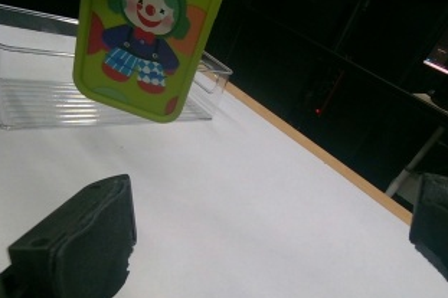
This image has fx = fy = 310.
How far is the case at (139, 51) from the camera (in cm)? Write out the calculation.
True size ≈ 5.1 cm
Opposite edges: (77, 44), (199, 59)
Size in the image = √((199 − 77)² + (59 − 44)²) = 123 px
Distance from the camera = focal length × true size / size in the image = 310 × 5.1 / 123 = 12.9 cm
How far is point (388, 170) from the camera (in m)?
1.65
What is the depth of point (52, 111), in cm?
30.7
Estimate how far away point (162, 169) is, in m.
0.30
